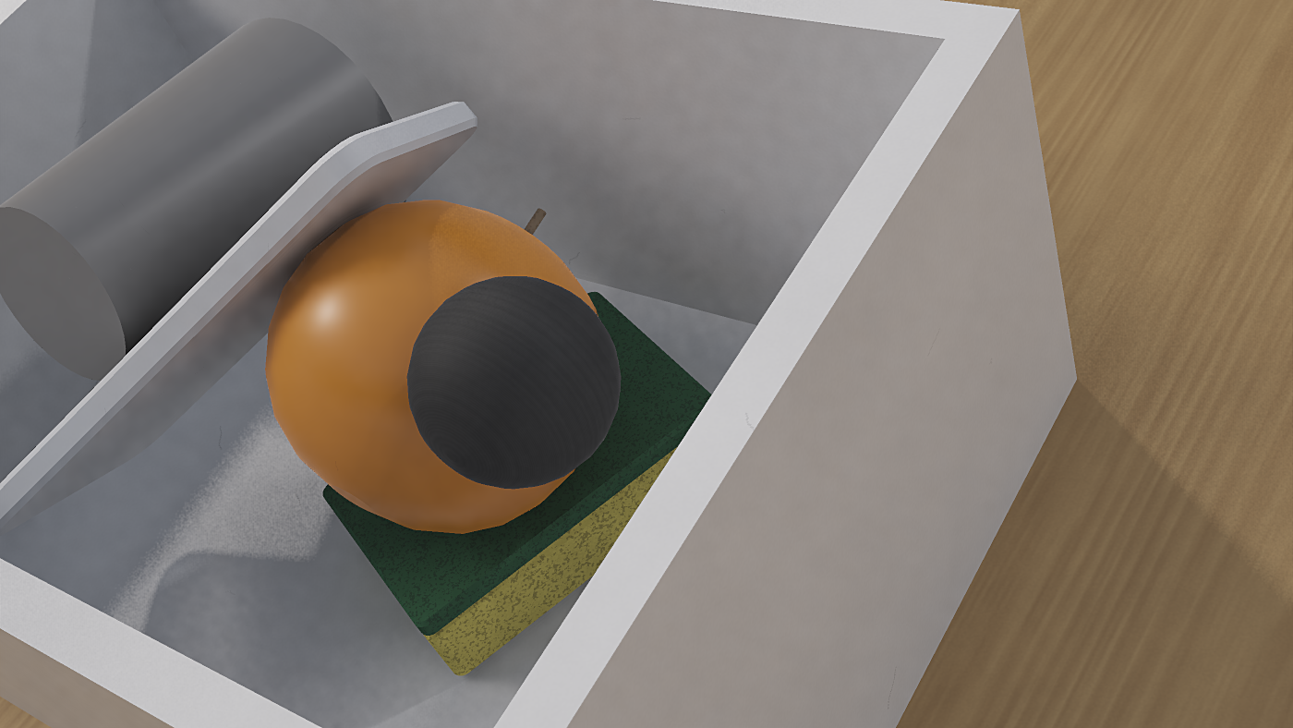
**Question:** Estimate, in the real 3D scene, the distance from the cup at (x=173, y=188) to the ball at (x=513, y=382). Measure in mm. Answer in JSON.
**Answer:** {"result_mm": 124}

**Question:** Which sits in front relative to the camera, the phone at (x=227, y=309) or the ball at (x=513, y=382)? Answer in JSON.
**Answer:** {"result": "ball"}

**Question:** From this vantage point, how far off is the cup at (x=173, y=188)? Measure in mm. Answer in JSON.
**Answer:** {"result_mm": 364}

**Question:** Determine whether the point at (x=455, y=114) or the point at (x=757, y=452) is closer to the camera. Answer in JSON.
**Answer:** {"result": "point at (x=757, y=452)"}

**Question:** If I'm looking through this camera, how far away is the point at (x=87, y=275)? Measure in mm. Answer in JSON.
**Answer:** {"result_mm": 351}

